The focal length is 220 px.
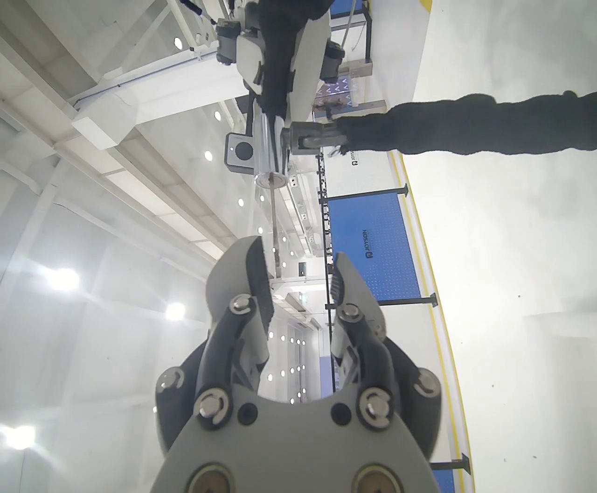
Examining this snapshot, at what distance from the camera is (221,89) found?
3.68m

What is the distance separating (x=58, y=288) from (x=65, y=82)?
354.8 cm

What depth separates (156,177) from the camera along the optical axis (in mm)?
4817

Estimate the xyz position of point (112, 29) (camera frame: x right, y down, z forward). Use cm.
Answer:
(-292.6, -363.4, 313.8)

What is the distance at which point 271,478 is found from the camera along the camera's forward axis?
46 millimetres

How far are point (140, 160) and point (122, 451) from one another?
535.9cm

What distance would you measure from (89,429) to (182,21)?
6.80 metres

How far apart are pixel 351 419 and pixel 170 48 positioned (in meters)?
5.90

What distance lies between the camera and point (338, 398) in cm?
6.1

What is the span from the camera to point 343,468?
0.05 m

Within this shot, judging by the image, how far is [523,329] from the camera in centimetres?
25.6

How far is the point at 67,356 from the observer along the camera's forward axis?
306.9 centimetres

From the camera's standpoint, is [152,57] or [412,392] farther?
[152,57]

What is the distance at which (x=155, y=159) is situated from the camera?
4.67 m

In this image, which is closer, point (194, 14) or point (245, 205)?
point (194, 14)

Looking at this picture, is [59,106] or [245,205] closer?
[59,106]

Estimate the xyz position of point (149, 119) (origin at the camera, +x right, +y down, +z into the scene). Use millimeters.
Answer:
(-2713, -2548, 3971)
